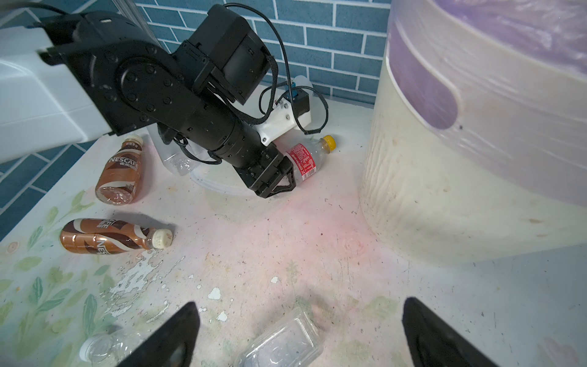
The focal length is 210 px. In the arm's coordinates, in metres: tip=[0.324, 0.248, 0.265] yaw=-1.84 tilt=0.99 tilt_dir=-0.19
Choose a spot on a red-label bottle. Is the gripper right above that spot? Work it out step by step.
Red-label bottle: pixel (305, 160)
Spot straight below the gripper: (316, 314)
Gap right in the image ~ -0.010 m
Gap up in the image ~ 0.235 m
Image right, in the arm's axes = (cos(yaw), sin(yaw)) = (cos(-1.84), sin(-1.84)) = (-0.266, -0.964)
Image up, in the arm's axes = (-sin(yaw), cos(yaw)) = (0.964, -0.266)
Move = gap right * image right + gap up * image up = -0.010 * (-0.266, -0.964) + 0.235 * (0.964, -0.266) = (0.229, -0.053) m
Goal = tip + move = (0.324, 0.248) + (0.229, -0.053) = (0.553, 0.195) m
Distance to move = sqrt(0.229**2 + (-0.053)**2) = 0.235 m
Lined up (within 0.02 m)? 0.235 >= 0.02, so no
